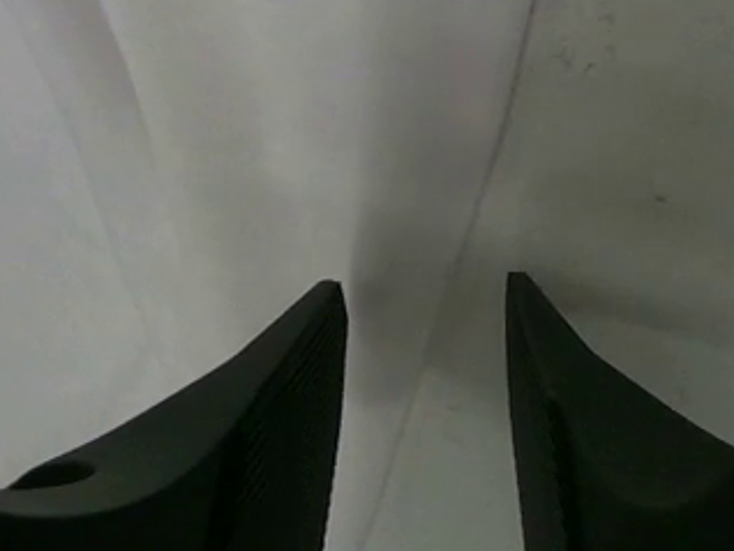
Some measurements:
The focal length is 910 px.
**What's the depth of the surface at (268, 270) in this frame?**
~18.2 centimeters

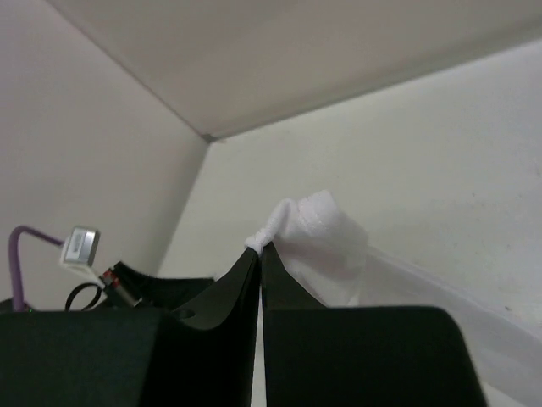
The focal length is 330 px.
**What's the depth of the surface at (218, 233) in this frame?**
~74.4 centimeters

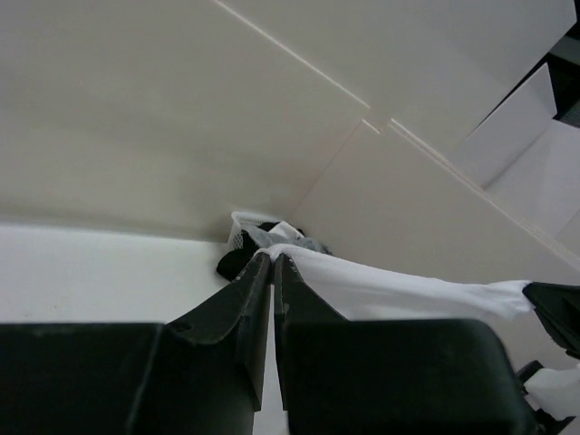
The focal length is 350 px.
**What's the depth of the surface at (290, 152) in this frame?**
~97.0 centimeters

